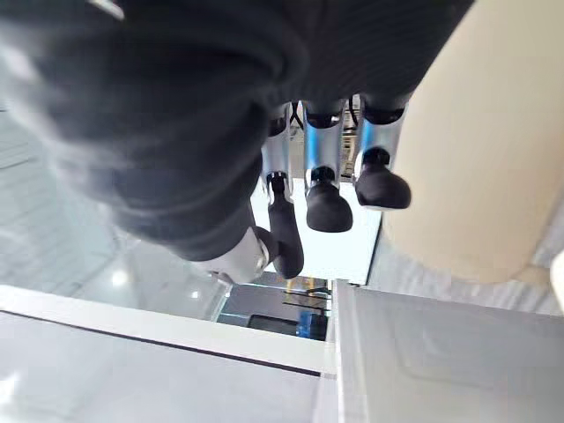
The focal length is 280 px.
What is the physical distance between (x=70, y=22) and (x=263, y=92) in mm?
37

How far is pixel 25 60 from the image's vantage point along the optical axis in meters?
0.045

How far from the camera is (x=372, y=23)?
66 millimetres

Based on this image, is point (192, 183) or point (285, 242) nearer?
point (192, 183)

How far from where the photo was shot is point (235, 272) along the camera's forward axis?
113mm

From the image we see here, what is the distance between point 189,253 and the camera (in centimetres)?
9.0

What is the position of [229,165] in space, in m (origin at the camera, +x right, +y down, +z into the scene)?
(-0.010, -0.015, 0.070)

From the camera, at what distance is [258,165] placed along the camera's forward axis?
0.082m

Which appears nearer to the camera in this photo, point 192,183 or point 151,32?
point 151,32

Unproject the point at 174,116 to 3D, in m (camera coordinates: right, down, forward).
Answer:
(-0.019, -0.021, 0.055)

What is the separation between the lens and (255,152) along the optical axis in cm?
7.4

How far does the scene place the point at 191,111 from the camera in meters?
0.056

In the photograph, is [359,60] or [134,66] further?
[359,60]

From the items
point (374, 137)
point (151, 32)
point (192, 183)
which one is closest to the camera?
point (151, 32)

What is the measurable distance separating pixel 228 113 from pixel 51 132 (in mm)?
35

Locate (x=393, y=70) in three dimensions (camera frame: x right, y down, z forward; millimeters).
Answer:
(37, -45, 82)

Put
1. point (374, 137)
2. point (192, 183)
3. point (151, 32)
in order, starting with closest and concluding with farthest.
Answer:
point (151, 32) < point (192, 183) < point (374, 137)

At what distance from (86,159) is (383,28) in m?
0.076

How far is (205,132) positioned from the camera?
0.061m

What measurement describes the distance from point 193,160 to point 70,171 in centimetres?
2.8

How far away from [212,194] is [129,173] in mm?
20

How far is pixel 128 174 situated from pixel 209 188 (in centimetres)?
1.8

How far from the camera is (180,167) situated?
0.064 m
